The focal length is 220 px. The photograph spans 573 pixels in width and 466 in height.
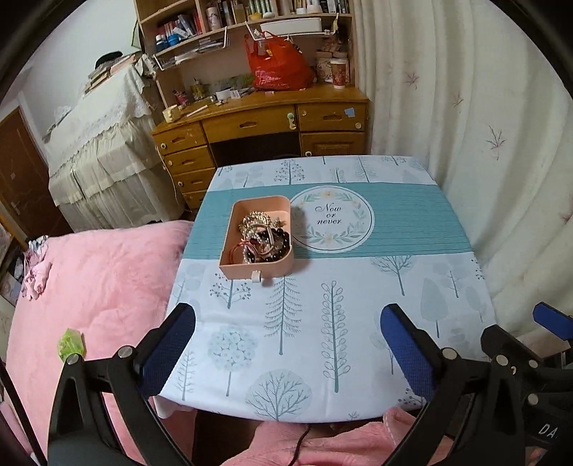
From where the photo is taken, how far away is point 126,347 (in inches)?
2.57

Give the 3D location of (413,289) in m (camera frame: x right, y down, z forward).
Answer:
(0.234, 0.083, 0.346)

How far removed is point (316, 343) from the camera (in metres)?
0.322

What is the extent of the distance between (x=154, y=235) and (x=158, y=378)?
2.554 feet

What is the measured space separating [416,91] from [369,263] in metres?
0.593

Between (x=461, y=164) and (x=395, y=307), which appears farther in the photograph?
(x=461, y=164)

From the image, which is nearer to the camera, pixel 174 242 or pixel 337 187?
pixel 337 187

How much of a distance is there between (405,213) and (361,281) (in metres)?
0.214

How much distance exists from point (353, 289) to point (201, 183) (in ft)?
3.988

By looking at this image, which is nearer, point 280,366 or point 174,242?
point 280,366

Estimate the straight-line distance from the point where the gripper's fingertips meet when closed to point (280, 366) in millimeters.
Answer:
235

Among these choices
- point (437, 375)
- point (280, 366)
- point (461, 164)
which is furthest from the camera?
point (461, 164)

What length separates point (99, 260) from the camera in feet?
2.231

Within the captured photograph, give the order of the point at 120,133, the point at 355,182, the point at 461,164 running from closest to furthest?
the point at 461,164 < the point at 355,182 < the point at 120,133

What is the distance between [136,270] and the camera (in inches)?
24.76

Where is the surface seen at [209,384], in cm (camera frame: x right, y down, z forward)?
(-12.6, 23.4, 29.6)

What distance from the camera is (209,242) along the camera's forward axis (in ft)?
1.582

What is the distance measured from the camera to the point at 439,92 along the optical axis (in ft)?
1.183

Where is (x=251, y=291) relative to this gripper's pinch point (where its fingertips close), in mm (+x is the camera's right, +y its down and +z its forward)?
(-61, 53, 264)

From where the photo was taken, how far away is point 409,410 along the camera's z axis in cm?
22.4

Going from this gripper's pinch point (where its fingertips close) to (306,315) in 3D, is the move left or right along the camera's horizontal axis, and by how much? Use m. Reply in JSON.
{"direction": "right", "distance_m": 0.035}

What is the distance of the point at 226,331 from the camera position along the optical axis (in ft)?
1.155

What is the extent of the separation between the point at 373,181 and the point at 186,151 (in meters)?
1.043

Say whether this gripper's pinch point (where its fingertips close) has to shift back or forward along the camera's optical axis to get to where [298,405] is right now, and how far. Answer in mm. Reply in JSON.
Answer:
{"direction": "forward", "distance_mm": 132}

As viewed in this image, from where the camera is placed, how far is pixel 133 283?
1.975 ft

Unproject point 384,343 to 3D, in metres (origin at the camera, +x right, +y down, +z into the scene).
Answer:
(0.159, 0.160, 0.301)

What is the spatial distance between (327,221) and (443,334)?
0.330 m
